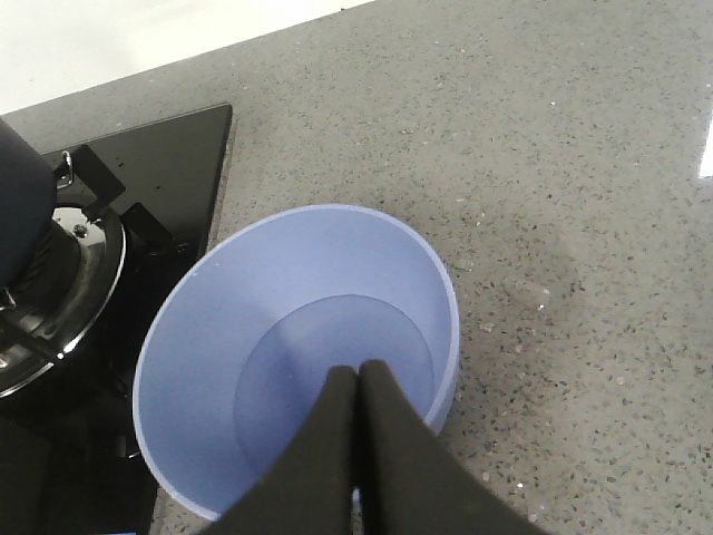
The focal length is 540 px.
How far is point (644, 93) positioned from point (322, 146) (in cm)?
22.1

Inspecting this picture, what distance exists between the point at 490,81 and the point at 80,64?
1.395 ft

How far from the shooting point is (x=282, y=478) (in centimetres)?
7.3

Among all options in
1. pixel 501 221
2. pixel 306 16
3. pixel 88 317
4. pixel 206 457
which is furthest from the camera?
pixel 306 16

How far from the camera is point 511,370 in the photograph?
0.893 ft

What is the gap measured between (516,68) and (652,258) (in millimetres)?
184

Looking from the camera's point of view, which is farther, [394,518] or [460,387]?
[460,387]

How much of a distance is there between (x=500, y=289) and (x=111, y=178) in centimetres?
30.5

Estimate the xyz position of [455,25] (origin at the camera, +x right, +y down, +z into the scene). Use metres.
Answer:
(0.078, -0.191, 0.455)

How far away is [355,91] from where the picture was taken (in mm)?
444

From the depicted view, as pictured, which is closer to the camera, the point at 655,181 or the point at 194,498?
the point at 194,498

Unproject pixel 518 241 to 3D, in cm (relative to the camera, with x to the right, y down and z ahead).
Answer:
(9.1, -0.8, 31.5)

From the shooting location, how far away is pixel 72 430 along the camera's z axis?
327 millimetres

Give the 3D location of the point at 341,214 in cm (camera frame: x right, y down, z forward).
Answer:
(-1.0, -2.0, 26.8)

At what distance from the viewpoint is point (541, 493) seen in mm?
237

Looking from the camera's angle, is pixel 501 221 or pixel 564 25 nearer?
pixel 501 221

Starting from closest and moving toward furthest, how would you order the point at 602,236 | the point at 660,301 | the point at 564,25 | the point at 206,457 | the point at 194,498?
the point at 194,498, the point at 206,457, the point at 660,301, the point at 602,236, the point at 564,25

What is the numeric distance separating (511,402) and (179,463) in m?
0.152

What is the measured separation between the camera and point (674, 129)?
32.8 centimetres

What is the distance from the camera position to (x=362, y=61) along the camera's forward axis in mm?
465

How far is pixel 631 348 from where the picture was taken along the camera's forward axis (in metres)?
0.262

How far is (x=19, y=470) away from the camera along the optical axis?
1.052ft
